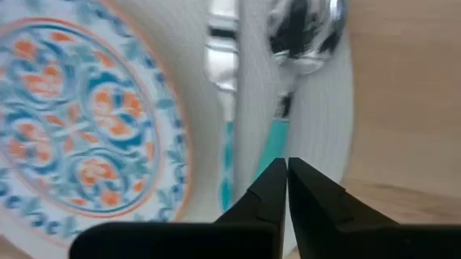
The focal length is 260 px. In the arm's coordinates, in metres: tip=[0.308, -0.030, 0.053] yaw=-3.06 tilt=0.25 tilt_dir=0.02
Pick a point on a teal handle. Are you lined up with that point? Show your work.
Teal handle: pixel (277, 136)
Spot straight below the gripper: (299, 125)
Offset right in the picture ≈ -0.012 m
Offset up in the picture ≈ -0.006 m
Picture right, in the arm's axes = (cos(yaw), sin(yaw)) = (cos(-3.06), sin(-3.06)) = (-0.997, -0.082)
Picture up, in the arm's axes = (-sin(yaw), cos(yaw)) = (0.082, -0.997)
Move = offset right × picture right + offset up × picture up = -0.012 × (-0.997, -0.082) + (-0.006) × (0.082, -0.997) = (0.011, 0.007) m
Goal = tip + move = (0.308, -0.030) + (0.011, 0.007) = (0.319, -0.023) m
Length of the move = √(0.011² + 0.007²) = 0.013 m
Lined up (within 0.02 m)? 0.013 < 0.02, so yes
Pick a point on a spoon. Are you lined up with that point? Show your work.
Spoon: pixel (308, 13)
Spot straight below the gripper: (299, 125)
Offset right in the picture ≈ 0.003 m
Offset up in the picture ≈ 0.063 m
Picture right, in the arm's axes = (cos(yaw), sin(yaw)) = (cos(-3.06), sin(-3.06)) = (-0.997, -0.082)
Picture up, in the arm's axes = (-sin(yaw), cos(yaw)) = (0.082, -0.997)
Move = offset right × picture right + offset up × picture up = 0.003 × (-0.997, -0.082) + 0.063 × (0.082, -0.997) = (0.002, -0.063) m
Goal = tip + move = (0.308, -0.030) + (0.002, -0.063) = (0.310, -0.093) m
Length of the move = √(0.002² + (-0.063)²) = 0.063 m
Lined up (within 0.02 m)? 0.063 ≥ 0.02, so no
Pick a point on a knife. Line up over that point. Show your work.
Knife: pixel (222, 54)
Spot straight below the gripper: (299, 125)
Offset right in the picture ≈ -0.046 m
Offset up in the picture ≈ 0.042 m
Picture right, in the arm's axes = (cos(yaw), sin(yaw)) = (cos(-3.06), sin(-3.06)) = (-0.997, -0.082)
Picture up, in the arm's axes = (-sin(yaw), cos(yaw)) = (0.082, -0.997)
Move = offset right × picture right + offset up × picture up = -0.046 × (-0.997, -0.082) + 0.042 × (0.082, -0.997) = (0.049, -0.038) m
Goal = tip + move = (0.308, -0.030) + (0.049, -0.038) = (0.357, -0.068) m
Length of the move = √(0.049² + (-0.038)²) = 0.062 m
Already lined up (within 0.02 m)? 0.062 ≥ 0.02, so no
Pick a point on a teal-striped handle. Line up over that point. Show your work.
Teal-striped handle: pixel (227, 181)
Spot straight below the gripper: (299, 125)
Offset right in the picture ≈ -0.043 m
Offset up in the picture ≈ -0.040 m
Picture right, in the arm's axes = (cos(yaw), sin(yaw)) = (cos(-3.06), sin(-3.06)) = (-0.997, -0.082)
Picture up, in the arm's axes = (-sin(yaw), cos(yaw)) = (0.082, -0.997)
Move = offset right × picture right + offset up × picture up = -0.043 × (-0.997, -0.082) + (-0.040) × (0.082, -0.997) = (0.040, 0.043) m
Goal = tip + move = (0.308, -0.030) + (0.040, 0.043) = (0.348, 0.013) m
Length of the move = √(0.040² + 0.043²) = 0.059 m
Already lined up (within 0.02 m)? 0.059 ≥ 0.02, so no
